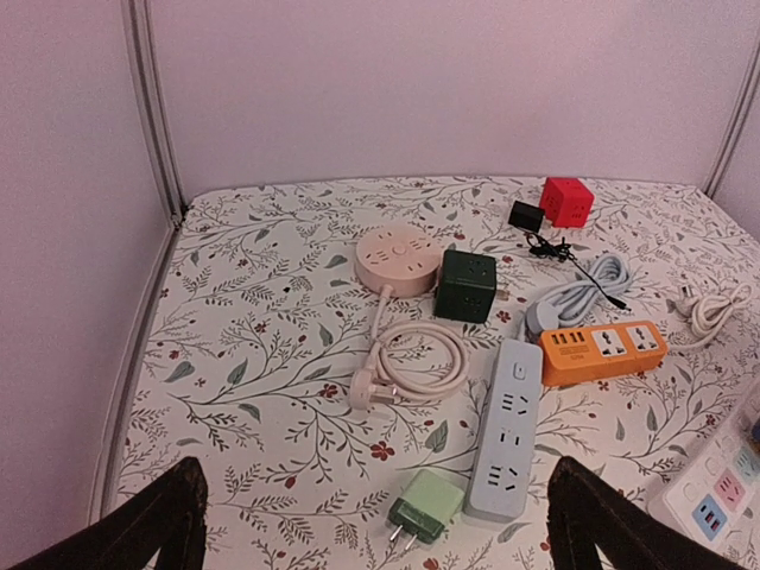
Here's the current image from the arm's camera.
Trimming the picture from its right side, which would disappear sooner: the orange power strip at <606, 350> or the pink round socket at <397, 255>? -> the orange power strip
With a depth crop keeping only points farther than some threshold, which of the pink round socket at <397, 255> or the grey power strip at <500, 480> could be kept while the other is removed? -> the pink round socket
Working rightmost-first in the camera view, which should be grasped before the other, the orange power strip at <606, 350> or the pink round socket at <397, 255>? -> the orange power strip
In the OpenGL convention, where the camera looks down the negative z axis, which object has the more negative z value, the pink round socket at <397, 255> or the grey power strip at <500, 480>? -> the pink round socket
